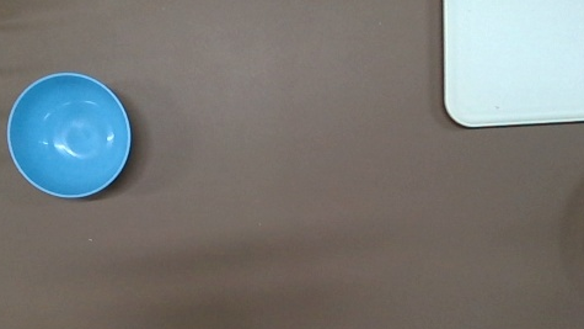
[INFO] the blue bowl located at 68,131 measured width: 132mm
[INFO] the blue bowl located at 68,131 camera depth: 549mm
